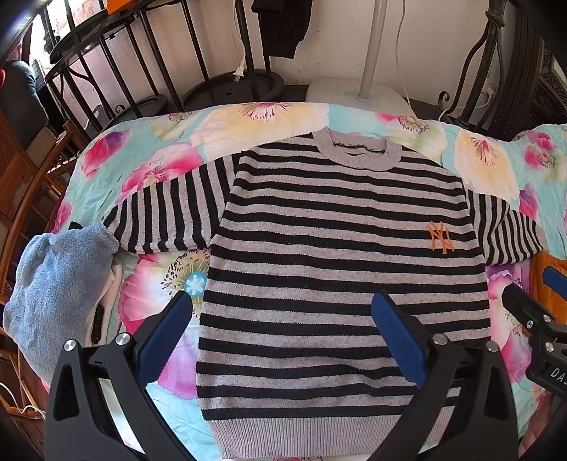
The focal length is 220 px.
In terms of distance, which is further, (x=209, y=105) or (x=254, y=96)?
(x=209, y=105)

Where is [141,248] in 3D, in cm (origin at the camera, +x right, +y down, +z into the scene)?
(-19.9, 2.3, 26.3)

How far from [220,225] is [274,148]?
0.527ft

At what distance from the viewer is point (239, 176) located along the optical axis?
0.31m

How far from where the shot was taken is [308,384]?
0.19m

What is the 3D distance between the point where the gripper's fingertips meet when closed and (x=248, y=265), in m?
0.14

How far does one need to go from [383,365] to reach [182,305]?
0.746ft

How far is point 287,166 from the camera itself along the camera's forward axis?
327 millimetres

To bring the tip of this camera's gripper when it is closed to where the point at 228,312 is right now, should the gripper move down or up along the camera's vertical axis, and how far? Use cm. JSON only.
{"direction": "down", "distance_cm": 5.7}

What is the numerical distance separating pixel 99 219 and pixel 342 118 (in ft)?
1.67

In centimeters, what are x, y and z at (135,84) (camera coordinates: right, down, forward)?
(-65.1, -66.1, 63.8)

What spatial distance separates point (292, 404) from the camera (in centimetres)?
18.1

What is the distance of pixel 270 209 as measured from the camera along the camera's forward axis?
29.3 cm

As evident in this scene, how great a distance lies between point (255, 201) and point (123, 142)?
1.278 feet

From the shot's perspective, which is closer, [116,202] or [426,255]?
[426,255]

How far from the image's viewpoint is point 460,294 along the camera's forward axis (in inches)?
8.75

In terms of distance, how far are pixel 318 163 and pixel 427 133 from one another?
0.851ft

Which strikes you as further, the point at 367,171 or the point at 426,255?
the point at 367,171

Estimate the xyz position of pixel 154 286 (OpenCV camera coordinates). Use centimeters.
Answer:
(-17.3, 7.4, 25.6)

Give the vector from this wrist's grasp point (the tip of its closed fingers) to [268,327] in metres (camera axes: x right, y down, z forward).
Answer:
(-0.014, 0.072, 0.098)

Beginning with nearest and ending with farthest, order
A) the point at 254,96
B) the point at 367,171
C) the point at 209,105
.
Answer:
the point at 367,171 < the point at 254,96 < the point at 209,105

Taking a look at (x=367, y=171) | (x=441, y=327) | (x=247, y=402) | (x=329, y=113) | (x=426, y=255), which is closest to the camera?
(x=247, y=402)

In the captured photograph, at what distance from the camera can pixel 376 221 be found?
0.28 m

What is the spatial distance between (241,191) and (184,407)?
30.6 centimetres

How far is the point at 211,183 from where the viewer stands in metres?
0.31

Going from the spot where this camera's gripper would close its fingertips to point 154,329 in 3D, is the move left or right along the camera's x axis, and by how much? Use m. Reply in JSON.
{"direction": "left", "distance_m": 0.052}

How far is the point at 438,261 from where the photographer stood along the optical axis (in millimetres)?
251
